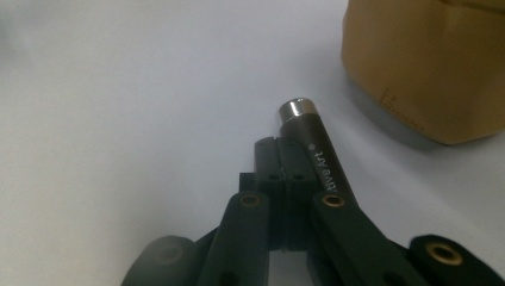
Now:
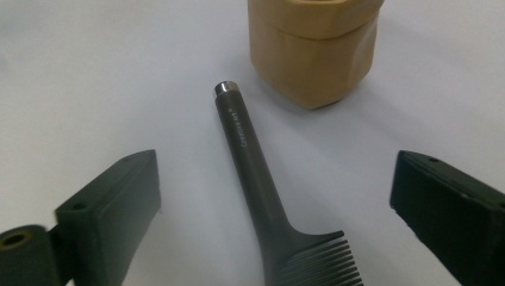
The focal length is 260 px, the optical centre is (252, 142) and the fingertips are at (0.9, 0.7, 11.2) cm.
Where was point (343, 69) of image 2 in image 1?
out of view
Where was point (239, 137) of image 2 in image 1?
[329, 190]
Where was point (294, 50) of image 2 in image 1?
[460, 40]
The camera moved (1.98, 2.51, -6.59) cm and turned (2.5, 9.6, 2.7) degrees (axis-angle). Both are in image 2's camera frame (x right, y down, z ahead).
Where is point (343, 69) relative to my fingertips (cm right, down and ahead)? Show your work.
Same point in image 1: out of view, so can't triangulate
Depth ≈ 15.2 cm
Right of the camera = (x − centre x) × depth ÷ focal length = (343 − 252) × 15.2 ÷ 260 = 5.3 cm
Down from the camera = (y − centre y) × depth ÷ focal length = (69 − 142) × 15.2 ÷ 260 = -4.3 cm
From the fingertips = (right, down, depth) − fingertips = (5.3, -4.3, 15.2) − (0.9, 0.7, 11.2) = (4.4, -5.0, 4.0) cm
Between the fingers? no
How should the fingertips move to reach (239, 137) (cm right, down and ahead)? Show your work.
Same point in image 1: (329, 190)
Lens distortion: small
Without the rotation = (329, 190) rotated by (-2.5, -9.6, -2.7) degrees = (286, 197)
Parallax in y = 197 − 137 = 60 px
Pixels from centre = 197 − 142 = 55 px
Depth = (focal length × move down − pixels from centre × move ahead) ÷ parallax = (260 × 2.51 − 55 × (-6.59)) ÷ 60 = (652.6 − (-362.45)) ÷ 60 = 1015.05 ÷ 60 = 16.9 cm
Right of the camera = (x − centre x) × depth ÷ focal length = (239 − 252) × 16.9 ÷ 260 = -0.8 cm
Down from the camera = (y − centre y) × depth ÷ focal length = (137 − 142) × 16.9 ÷ 260 = -0.3 cm
From the fingertips = (right, down, depth) − fingertips = (-0.8, -0.3, 16.9) − (0.9, 0.7, 11.2) = (-1.7, -1.0, 5.7) cm
Between the fingers? no
